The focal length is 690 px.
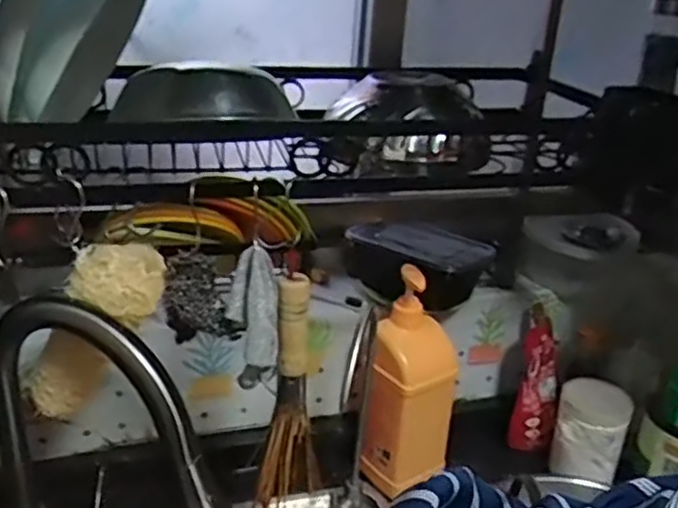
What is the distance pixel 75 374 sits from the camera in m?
0.607

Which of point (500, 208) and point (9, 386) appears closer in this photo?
point (9, 386)

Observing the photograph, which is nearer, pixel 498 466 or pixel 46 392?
pixel 46 392

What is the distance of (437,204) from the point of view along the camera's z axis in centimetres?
91.2

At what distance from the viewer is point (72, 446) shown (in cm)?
82.4

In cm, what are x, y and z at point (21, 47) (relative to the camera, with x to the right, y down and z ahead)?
(-23.7, -15.4, 50.7)

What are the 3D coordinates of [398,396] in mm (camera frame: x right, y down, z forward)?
(69, 166, 808)

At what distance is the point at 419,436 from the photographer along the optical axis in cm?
82.7

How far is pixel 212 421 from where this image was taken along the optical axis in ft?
2.877

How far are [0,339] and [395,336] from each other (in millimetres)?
416

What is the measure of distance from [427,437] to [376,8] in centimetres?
52.7

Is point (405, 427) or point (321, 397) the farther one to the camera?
point (321, 397)

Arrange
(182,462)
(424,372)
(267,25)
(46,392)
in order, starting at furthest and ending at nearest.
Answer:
(267,25) → (424,372) → (46,392) → (182,462)

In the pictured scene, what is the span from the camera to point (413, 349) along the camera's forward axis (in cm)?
80.8

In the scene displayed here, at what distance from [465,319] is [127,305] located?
0.493 metres

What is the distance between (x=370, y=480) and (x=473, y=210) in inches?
14.51

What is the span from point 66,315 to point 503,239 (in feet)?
1.928

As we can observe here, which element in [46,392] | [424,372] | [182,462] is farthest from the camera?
[424,372]

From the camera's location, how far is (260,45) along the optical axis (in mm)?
900

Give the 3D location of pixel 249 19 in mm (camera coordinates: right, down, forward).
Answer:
(-116, -302, 881)

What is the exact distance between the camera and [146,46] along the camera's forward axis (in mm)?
873

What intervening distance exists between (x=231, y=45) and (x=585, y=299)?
583mm

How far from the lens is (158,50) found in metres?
0.876
